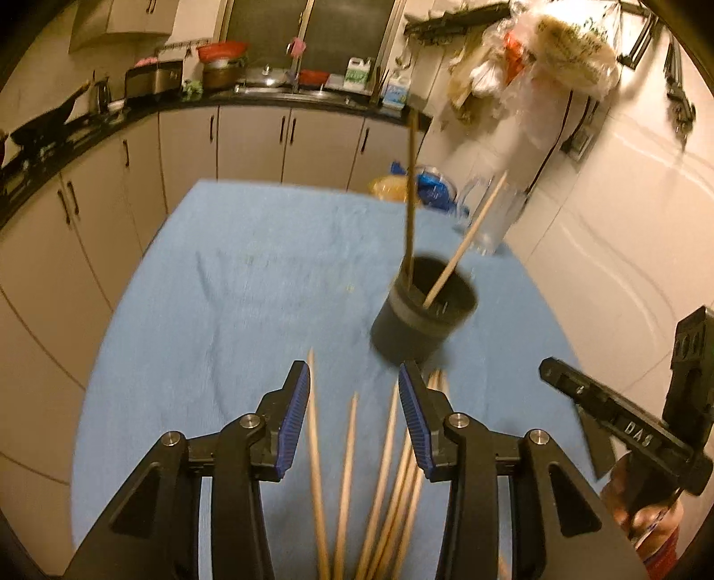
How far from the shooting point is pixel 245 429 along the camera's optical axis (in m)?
0.072

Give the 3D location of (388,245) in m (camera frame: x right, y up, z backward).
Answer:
(0.053, 0.086, -0.443)

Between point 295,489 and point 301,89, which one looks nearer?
point 295,489

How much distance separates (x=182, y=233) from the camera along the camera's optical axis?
346mm

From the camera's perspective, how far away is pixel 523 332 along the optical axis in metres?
0.382

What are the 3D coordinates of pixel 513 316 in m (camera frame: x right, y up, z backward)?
(0.264, -0.031, -0.402)

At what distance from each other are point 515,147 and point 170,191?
5.505 ft

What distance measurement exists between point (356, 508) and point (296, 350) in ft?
0.542

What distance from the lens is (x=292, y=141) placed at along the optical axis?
119.3 centimetres

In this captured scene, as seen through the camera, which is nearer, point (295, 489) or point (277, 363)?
point (295, 489)

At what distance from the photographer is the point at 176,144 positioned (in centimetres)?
104.5

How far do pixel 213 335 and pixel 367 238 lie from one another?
285 millimetres

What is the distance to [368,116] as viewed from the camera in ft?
3.773

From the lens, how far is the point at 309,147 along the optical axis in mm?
1233

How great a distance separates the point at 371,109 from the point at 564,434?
1.499 m

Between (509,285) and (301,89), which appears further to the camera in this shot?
(301,89)

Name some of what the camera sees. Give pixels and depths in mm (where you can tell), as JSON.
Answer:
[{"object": "blue cloth", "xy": [222, 290], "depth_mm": 298}, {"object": "black cup", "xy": [424, 321], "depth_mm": 229}, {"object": "clear glass mug", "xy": [496, 219]}]

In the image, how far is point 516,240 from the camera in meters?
0.700
